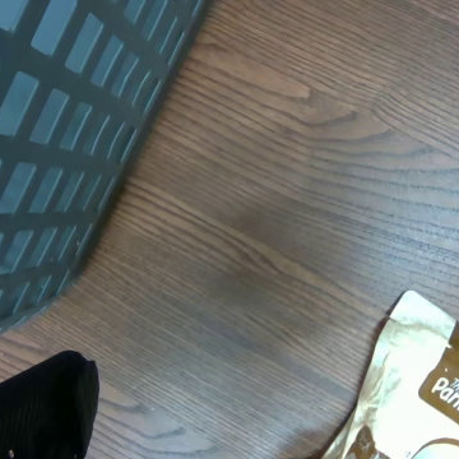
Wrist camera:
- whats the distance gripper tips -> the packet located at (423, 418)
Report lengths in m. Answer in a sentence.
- From the fingertips, the distance to the packet located at (423, 418) comes to 0.244 metres.
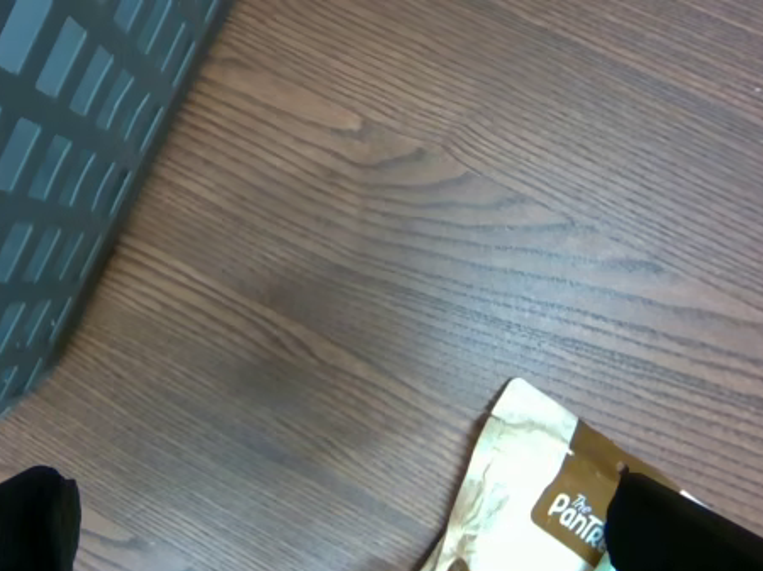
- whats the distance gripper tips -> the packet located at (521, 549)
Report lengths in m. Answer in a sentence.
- From the fingertips, the distance to the packet located at (521, 549) comes to 0.246 metres.
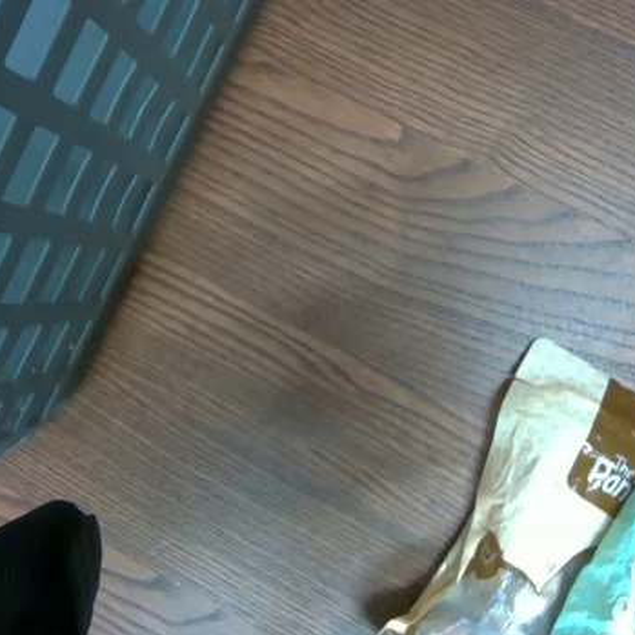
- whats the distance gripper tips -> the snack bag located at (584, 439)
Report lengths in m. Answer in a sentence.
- From the fingertips, the distance to the snack bag located at (584, 439) comes to 0.241 metres.
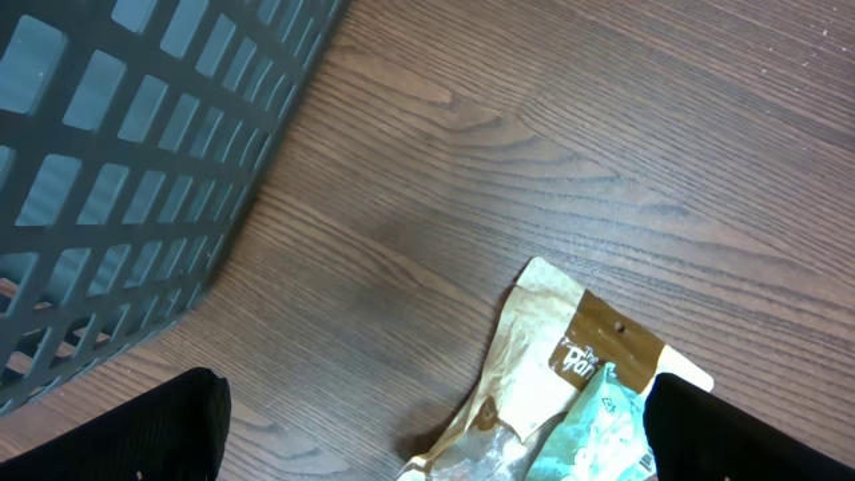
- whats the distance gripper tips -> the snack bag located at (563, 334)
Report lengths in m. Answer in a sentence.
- From the fingertips, the distance to the snack bag located at (563, 334) comes to 0.237 metres.
